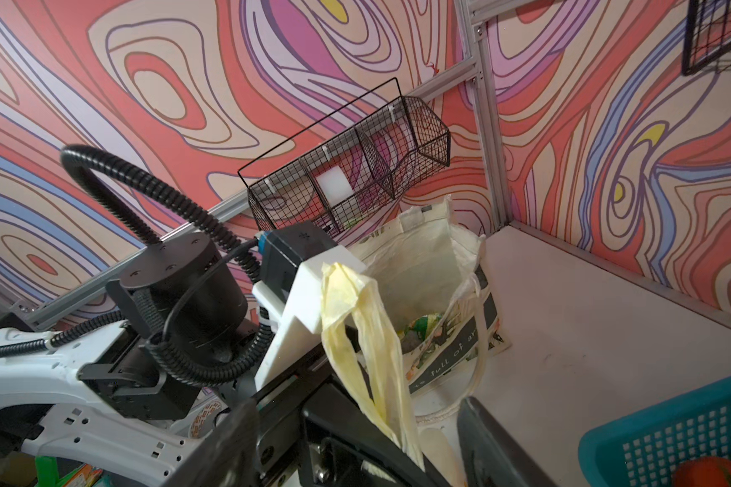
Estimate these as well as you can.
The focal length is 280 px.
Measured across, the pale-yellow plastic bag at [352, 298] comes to 3 centimeters.
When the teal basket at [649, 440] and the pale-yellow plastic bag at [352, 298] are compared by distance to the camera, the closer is the pale-yellow plastic bag.
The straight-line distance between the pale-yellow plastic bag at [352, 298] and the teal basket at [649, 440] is 38 centimeters.
